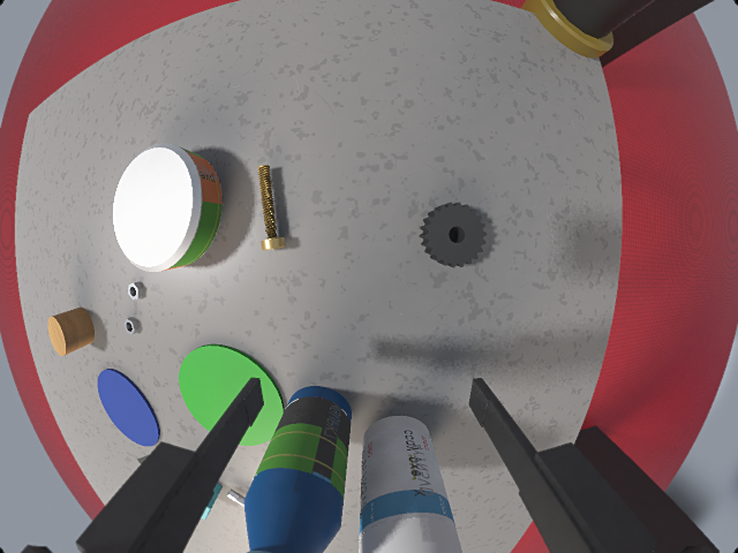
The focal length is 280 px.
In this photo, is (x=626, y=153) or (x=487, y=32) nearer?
(x=487, y=32)

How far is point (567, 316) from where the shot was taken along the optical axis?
0.18 m

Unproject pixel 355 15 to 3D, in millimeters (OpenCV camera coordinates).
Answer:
(-10, -197, 151)

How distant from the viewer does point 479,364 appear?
18.9 centimetres

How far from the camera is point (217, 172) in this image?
0.555 ft

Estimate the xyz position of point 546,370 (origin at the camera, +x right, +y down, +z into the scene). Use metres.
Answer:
(0.143, 0.076, 0.190)

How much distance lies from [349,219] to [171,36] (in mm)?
252

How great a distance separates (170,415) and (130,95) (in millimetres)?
301

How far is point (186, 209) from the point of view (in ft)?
0.46

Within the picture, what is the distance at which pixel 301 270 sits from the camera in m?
0.18

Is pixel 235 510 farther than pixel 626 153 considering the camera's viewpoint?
No

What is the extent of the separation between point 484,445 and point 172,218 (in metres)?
0.29

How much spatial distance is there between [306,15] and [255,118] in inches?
3.86

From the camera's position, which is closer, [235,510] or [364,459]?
[364,459]

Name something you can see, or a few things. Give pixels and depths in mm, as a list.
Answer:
- can (167, 207): 139 mm
- bolt (268, 210): 163 mm
- nut (133, 292): 179 mm
- coaster (220, 384): 188 mm
- gear (464, 235): 159 mm
- bottle (301, 476): 106 mm

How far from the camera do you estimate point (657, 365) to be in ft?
3.99

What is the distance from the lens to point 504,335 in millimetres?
186

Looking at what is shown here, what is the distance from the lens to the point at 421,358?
188 millimetres
